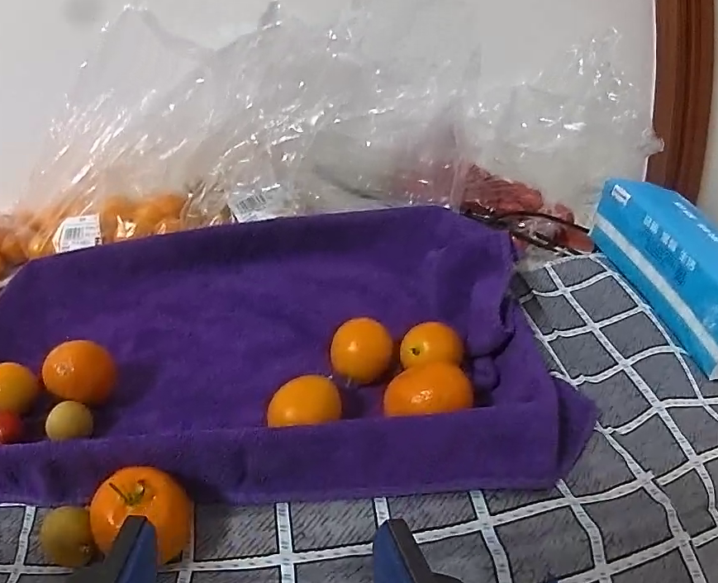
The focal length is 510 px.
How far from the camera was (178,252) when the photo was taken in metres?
0.354

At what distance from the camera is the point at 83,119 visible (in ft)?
1.246

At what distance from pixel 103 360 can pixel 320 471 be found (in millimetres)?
132

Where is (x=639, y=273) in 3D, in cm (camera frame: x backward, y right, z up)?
(-32.1, 19.7, 2.2)

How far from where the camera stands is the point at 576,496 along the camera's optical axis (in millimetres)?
200

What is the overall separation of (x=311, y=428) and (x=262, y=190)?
236 millimetres

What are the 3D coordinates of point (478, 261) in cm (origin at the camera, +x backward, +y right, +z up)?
(-29.0, 6.9, 1.9)

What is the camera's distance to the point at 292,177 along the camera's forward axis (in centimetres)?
37.6

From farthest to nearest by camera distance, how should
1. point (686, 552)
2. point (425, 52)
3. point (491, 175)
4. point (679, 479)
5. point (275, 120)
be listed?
point (491, 175)
point (275, 120)
point (425, 52)
point (679, 479)
point (686, 552)

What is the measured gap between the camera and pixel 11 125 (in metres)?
0.421

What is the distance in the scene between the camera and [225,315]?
31.7 cm

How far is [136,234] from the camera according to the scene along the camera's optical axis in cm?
38.0

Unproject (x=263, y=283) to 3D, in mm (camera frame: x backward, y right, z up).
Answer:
(-345, -65, 6)

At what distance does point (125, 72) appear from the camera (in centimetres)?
36.7

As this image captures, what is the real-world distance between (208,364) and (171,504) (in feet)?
0.373

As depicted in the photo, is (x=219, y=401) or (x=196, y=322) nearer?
(x=219, y=401)

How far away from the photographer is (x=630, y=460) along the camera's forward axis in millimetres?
214

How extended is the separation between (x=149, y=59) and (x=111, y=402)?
282mm

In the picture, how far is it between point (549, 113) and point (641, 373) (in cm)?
28.0

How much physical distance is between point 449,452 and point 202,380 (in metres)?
0.142

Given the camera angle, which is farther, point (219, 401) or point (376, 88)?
point (376, 88)

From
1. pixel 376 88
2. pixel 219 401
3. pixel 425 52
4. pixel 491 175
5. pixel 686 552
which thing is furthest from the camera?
pixel 491 175

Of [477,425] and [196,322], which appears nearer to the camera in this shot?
[477,425]
